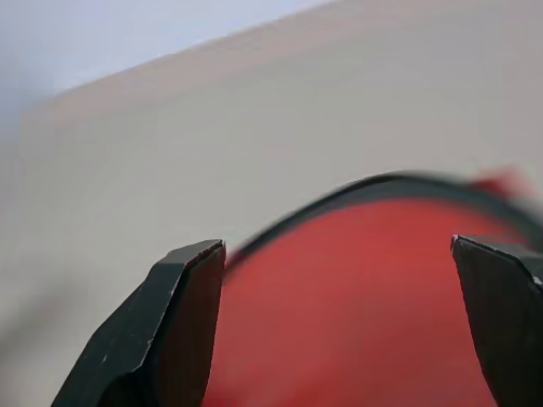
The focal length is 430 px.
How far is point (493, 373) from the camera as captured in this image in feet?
0.262

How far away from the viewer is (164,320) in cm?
6.7

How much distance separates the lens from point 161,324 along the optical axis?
0.217ft

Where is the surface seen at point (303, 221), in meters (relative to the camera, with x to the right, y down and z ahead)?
(0.018, 0.010, 0.240)

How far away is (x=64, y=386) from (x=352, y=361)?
11.9 cm

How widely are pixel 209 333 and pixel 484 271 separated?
0.058 meters

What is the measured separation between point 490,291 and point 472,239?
0.013 meters

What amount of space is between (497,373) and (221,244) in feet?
0.206

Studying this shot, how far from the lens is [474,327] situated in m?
0.090

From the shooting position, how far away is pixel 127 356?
0.061 metres

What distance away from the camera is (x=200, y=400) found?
0.268 ft

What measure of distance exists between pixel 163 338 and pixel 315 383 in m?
0.114

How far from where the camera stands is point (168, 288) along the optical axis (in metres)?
0.073

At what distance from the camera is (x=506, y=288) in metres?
0.076

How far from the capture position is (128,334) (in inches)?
2.54

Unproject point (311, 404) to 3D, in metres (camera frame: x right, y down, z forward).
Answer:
(0.015, 0.077, 0.160)

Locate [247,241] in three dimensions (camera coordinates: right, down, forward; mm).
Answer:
(-14, 22, 248)
